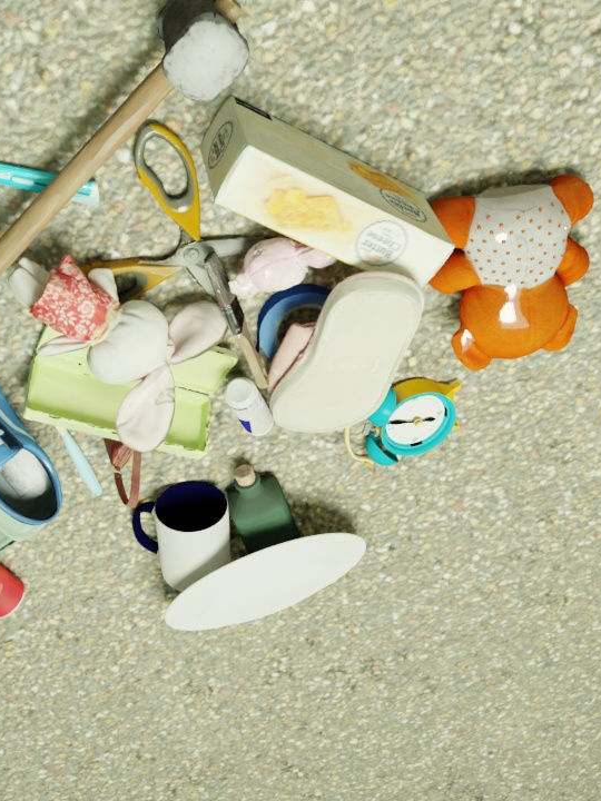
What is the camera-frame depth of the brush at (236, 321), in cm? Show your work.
Opposite edges: (208, 252), (265, 392)
Physical size parallel to the image plane ≈ 14.0 cm
Size in the image = √((265 − 208)² + (392 − 252)²) = 151 px
Focal length ≈ 1020 px
Depth = focal length × physical size ÷ size in the image = 1020 × 14.0 ÷ 151 = 94.6 cm
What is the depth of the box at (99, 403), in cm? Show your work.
Opposite edges: (31, 364), (212, 404)
Physical size parallel to the image plane ≈ 18.0 cm
Size in the image = √((212 − 31)² + (404 − 364)²) = 185 px
Depth = focal length × physical size ÷ size in the image = 1020 × 18.0 ÷ 185 = 99.2 cm
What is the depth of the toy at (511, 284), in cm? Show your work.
Opposite edges: (511, 185), (511, 359)
Physical size parallel to the image plane ≈ 16.3 cm
Size in the image = 359 − 185 = 174 px
Depth = focal length × physical size ÷ size in the image = 1020 × 16.3 ÷ 174 = 95.6 cm
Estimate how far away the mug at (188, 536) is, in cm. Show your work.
Opposite edges: (141, 544), (225, 494)
Physical size parallel to the image plane ≈ 10.7 cm
Size in the image = √((225 − 141)² + (544 − 494)²) = 98 px
Depth = focal length × physical size ÷ size in the image = 1020 × 10.7 ÷ 98 = 111.4 cm
